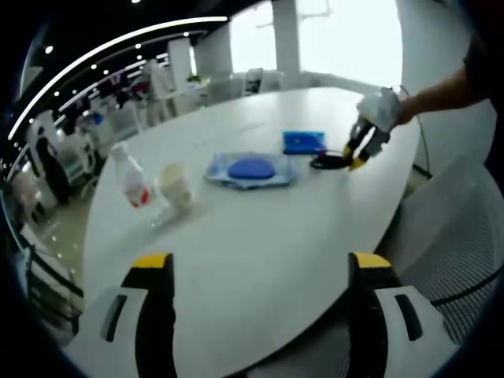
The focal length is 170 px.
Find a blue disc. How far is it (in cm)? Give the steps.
Position in the image: (249, 168)
Edge pixels: (228, 168), (273, 168)
Size in pixels = 273 − 228 = 45 px
True size ≈ 10.5 cm
Distance from the camera = focal length × true size / size in pixels = 170 × 10.5 / 45 = 39.7 cm
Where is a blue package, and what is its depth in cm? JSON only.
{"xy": [298, 142], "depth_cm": 46.5}
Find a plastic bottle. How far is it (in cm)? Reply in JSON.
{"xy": [131, 181], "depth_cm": 21.5}
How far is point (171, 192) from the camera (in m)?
0.268
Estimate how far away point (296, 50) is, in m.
2.141
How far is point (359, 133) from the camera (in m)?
0.294
